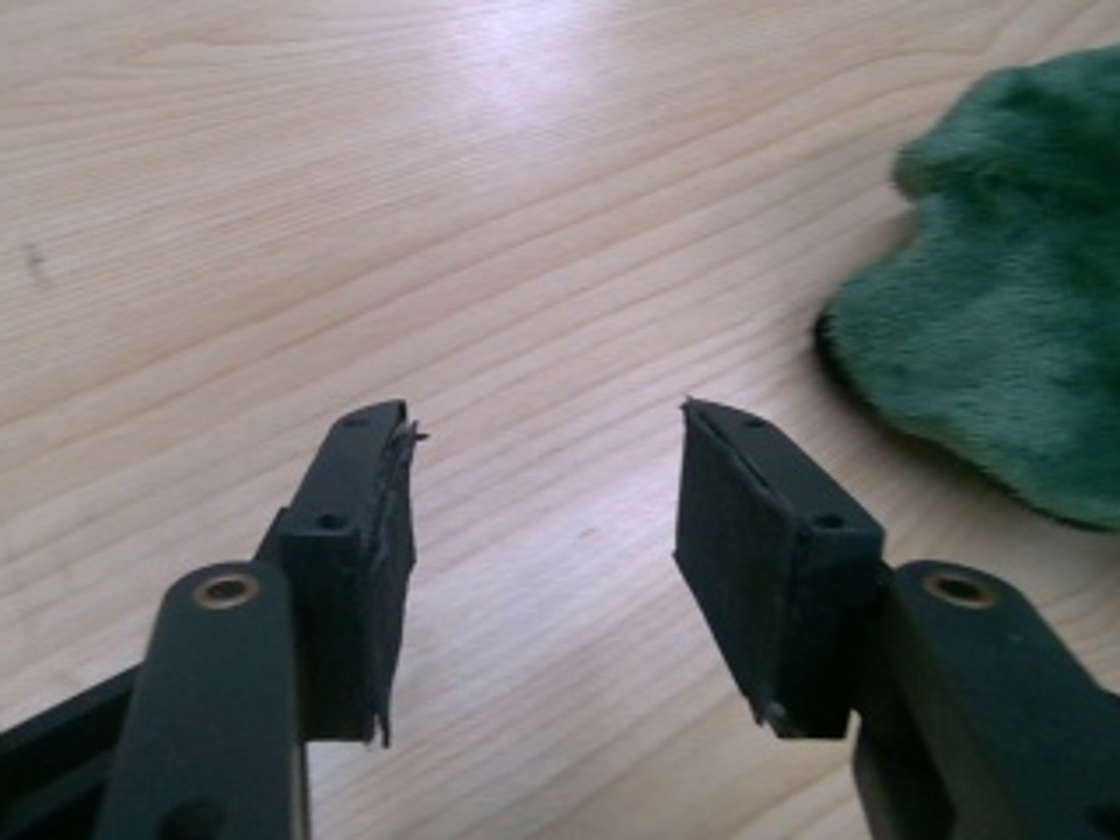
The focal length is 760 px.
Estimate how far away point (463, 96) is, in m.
0.221
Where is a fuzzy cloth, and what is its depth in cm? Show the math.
Location: (1016, 337)
Edge pixels: (1015, 71), (1015, 491)
Apparent span = 491 − 71 = 420 px
Physical span ≈ 8.4 cm
Depth = focal length × physical span ÷ apparent span = 760 × 8.4 ÷ 420 = 15.2 cm
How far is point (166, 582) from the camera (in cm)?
14.9
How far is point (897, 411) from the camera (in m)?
0.153
